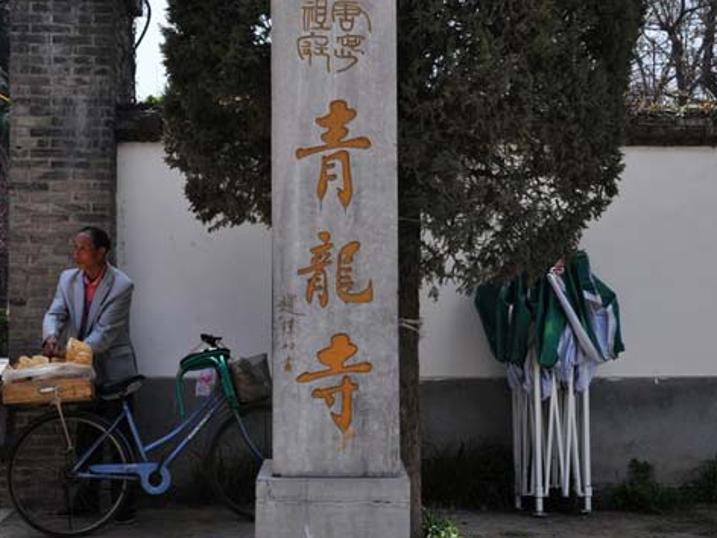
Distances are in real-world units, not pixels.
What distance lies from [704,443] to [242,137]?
14.3 feet

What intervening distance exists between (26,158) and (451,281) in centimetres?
324

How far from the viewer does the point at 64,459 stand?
6969mm

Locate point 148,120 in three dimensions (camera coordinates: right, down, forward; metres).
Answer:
(-1.54, -1.08, 7.71)

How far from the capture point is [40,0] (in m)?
7.63

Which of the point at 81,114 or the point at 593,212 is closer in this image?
the point at 593,212

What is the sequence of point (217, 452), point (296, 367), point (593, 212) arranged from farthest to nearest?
point (217, 452)
point (593, 212)
point (296, 367)

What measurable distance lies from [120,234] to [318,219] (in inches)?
122

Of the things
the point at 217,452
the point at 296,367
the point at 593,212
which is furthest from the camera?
the point at 217,452

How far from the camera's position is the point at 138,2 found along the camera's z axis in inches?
323

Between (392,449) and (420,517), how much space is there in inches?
49.1

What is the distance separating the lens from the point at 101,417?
7.09 meters

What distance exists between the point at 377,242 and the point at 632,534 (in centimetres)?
320

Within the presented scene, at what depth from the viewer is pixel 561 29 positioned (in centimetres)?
582

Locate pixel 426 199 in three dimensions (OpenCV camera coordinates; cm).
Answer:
(37, -38, 576)

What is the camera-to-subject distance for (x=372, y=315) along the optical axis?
204 inches

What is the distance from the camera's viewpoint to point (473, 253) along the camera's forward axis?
19.8ft

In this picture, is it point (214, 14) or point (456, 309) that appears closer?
point (214, 14)

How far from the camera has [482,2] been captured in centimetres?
559

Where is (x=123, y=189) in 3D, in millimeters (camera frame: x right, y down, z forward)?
(-1755, -596, 7864)

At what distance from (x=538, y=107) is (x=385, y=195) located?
1168mm

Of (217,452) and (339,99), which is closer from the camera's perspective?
(339,99)

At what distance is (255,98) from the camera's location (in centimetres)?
598
